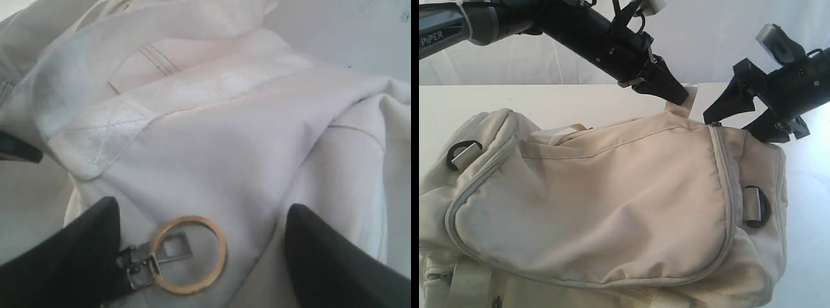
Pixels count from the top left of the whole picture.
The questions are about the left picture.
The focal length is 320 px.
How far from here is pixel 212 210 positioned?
129 mm

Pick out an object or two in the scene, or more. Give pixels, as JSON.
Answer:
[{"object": "brass-coloured ring", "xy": [221, 251]}]

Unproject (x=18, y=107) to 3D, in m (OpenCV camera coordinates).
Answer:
(-0.059, -0.010, 0.102)

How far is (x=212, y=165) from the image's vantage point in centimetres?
13.8

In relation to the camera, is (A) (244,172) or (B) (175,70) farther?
(B) (175,70)

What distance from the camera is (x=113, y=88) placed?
179mm

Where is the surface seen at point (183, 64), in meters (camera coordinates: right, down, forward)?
(-0.013, -0.047, 0.197)

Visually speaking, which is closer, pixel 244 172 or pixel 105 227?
pixel 105 227

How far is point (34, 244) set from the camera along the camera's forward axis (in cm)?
32.3

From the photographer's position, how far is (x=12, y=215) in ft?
1.098

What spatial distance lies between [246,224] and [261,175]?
0.068ft

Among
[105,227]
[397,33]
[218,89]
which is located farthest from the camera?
[397,33]

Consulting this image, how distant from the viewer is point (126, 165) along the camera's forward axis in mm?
140

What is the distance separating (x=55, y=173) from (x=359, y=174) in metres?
0.307

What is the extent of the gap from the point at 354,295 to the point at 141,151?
99mm

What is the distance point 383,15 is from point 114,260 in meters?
0.233

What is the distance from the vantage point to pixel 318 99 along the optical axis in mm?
149

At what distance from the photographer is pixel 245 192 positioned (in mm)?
129
